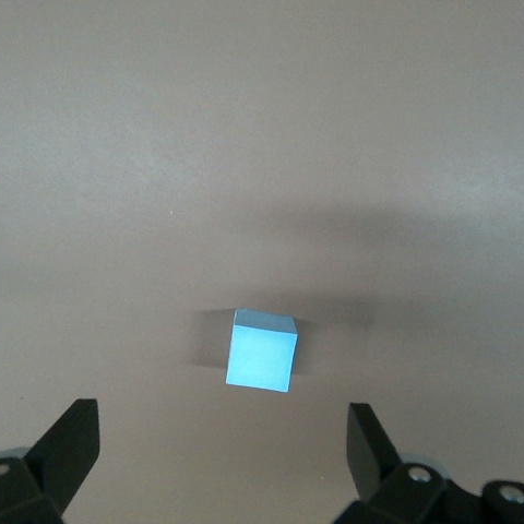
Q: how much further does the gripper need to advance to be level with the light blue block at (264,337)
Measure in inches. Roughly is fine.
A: 9 in
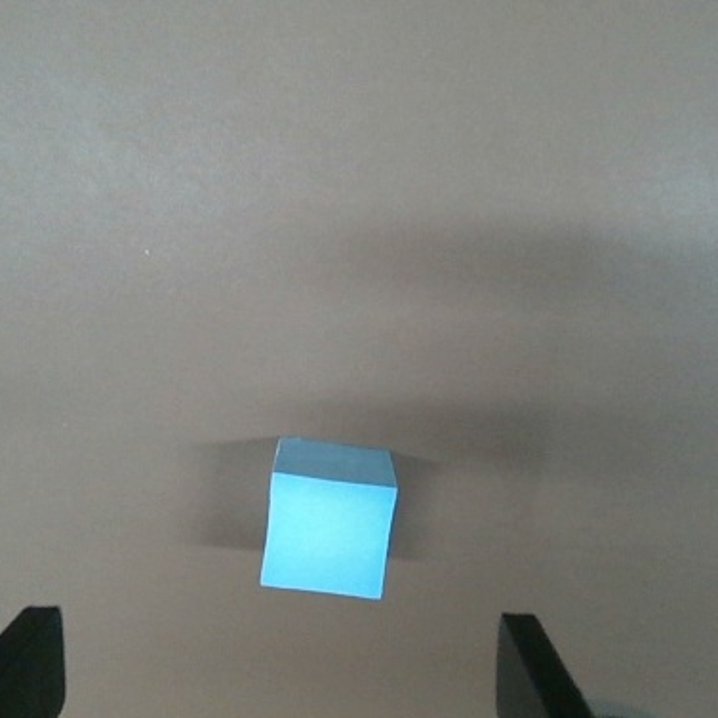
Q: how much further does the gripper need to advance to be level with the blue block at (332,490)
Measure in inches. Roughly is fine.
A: 8 in
